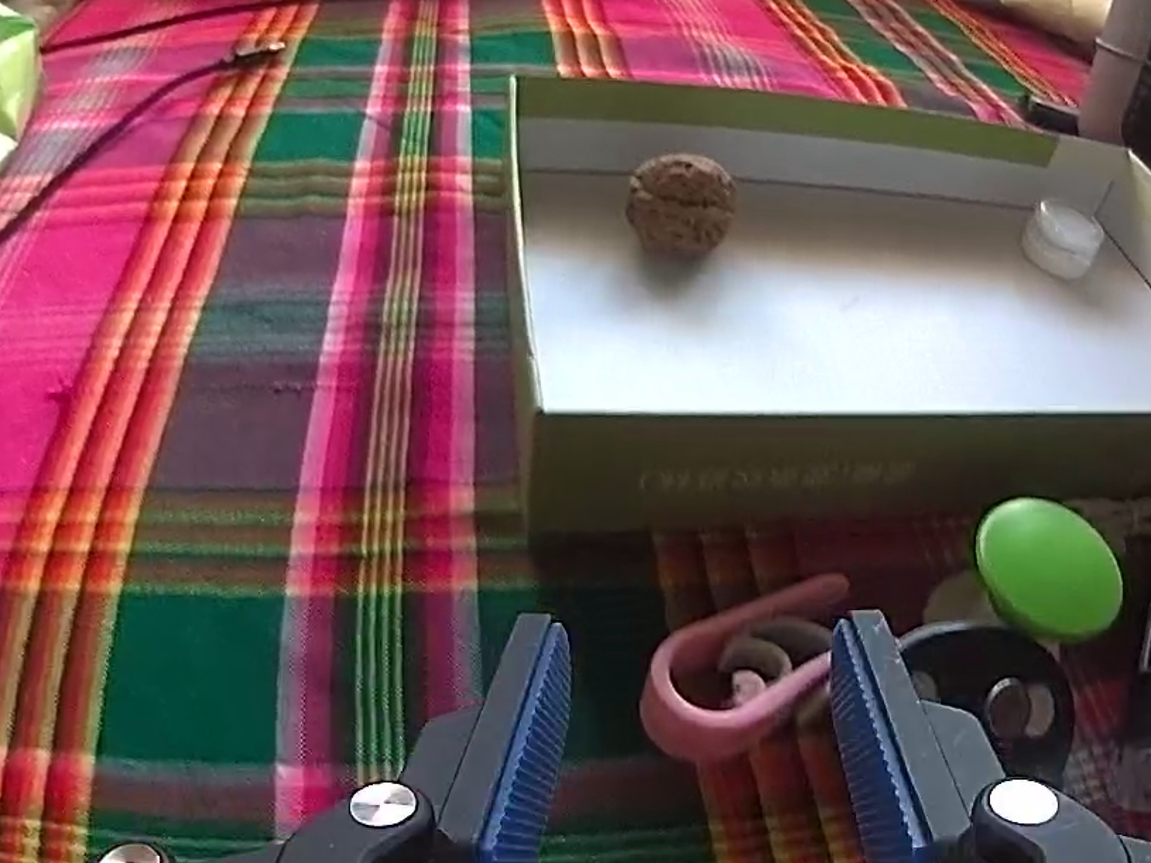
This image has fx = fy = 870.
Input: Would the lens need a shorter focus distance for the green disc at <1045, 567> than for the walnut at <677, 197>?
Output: yes
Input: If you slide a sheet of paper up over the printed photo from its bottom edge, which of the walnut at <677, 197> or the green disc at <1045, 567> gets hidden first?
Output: the green disc
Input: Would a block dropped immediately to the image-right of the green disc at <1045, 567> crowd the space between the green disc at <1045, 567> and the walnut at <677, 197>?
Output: no
